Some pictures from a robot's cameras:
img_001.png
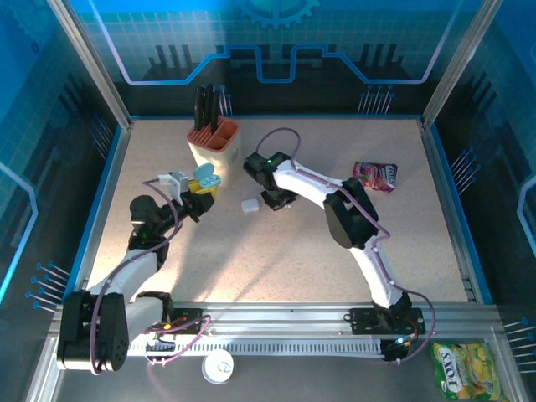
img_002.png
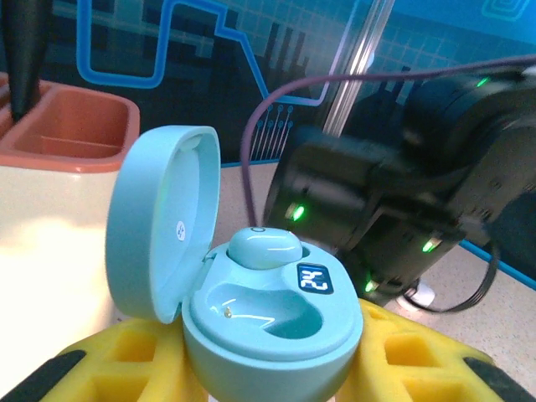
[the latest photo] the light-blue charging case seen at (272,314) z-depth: 70 millimeters
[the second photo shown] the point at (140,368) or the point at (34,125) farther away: the point at (34,125)
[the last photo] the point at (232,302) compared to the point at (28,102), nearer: the point at (232,302)
